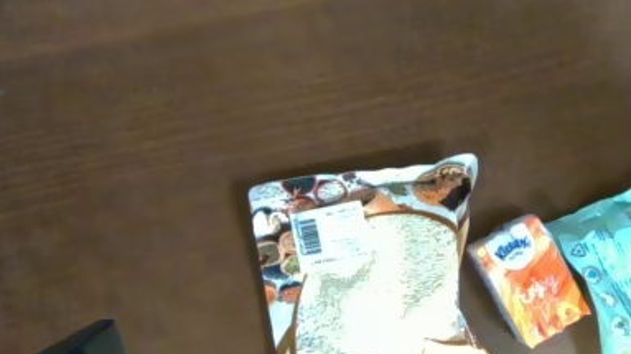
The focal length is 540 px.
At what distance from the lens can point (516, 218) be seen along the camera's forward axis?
0.369 metres

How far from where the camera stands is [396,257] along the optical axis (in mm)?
346

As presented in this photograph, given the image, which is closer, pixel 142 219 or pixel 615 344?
pixel 615 344

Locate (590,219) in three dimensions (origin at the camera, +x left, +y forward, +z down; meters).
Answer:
(-0.190, 0.347, 0.030)

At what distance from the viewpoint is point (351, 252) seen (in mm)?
356

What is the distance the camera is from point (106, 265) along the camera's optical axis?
378 mm

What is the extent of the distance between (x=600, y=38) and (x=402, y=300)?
251 millimetres

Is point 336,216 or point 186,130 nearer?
point 336,216

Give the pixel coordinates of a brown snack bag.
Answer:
(368, 305)

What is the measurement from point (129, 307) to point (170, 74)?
0.160 meters

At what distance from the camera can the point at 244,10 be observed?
398mm

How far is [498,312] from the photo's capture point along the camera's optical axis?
0.360 metres

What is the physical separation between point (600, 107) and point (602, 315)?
0.502 feet

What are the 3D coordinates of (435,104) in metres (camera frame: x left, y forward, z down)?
(-0.088, 0.381, -0.053)

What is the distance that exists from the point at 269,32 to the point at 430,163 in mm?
151

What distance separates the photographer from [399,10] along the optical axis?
0.392 m

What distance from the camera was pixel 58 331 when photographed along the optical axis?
0.374 m

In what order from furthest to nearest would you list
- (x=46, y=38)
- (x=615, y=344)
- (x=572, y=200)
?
(x=46, y=38)
(x=572, y=200)
(x=615, y=344)
